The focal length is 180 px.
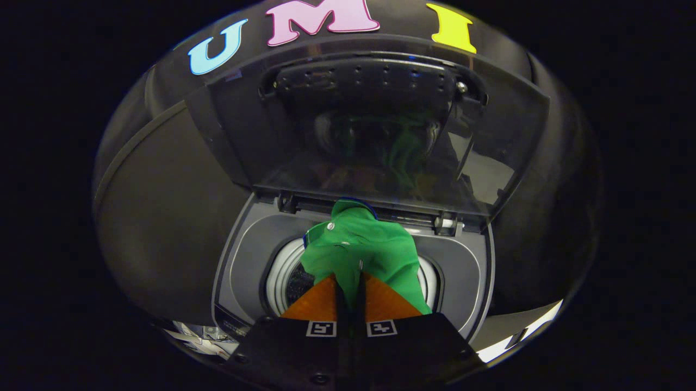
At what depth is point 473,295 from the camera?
147 millimetres

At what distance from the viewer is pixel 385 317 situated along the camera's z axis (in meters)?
0.076

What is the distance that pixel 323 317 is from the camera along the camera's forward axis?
78 mm

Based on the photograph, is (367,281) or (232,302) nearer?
(367,281)

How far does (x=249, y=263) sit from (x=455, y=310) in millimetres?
326

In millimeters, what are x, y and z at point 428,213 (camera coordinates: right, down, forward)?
(107, 24, 230)

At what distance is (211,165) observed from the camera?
21.6 cm

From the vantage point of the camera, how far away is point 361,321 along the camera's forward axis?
0.074 m

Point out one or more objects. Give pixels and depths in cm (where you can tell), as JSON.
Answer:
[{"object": "washing machine", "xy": [244, 256], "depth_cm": 22.2}, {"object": "green shirt", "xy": [362, 250]}]

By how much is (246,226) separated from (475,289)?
349 mm

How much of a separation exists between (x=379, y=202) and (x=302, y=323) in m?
0.194

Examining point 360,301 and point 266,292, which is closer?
point 360,301

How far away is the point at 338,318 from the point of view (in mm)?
78

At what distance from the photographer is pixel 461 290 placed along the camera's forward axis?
17.5 centimetres

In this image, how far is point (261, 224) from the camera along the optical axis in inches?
9.92

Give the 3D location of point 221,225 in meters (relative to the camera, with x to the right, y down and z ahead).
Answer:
(-0.242, 0.057, 0.251)

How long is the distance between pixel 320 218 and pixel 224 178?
0.652ft

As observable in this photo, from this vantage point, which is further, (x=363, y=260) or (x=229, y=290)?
(x=229, y=290)
